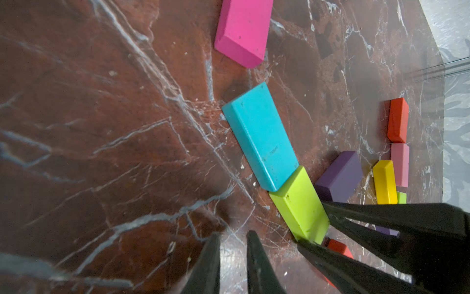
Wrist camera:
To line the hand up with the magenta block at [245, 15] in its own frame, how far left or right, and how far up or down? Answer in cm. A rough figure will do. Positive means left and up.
-1, 11
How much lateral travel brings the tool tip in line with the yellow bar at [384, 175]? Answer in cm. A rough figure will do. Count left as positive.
-19
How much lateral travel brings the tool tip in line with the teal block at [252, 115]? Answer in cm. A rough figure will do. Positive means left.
-1
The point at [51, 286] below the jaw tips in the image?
yes
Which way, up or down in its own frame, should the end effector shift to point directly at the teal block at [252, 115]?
up
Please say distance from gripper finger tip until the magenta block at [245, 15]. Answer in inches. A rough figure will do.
5
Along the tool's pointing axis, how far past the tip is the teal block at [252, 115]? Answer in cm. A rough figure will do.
3
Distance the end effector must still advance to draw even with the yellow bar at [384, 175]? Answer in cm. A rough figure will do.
11
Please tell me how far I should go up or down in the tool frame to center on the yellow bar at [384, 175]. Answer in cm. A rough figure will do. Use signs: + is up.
-4
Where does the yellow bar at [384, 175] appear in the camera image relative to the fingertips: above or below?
above
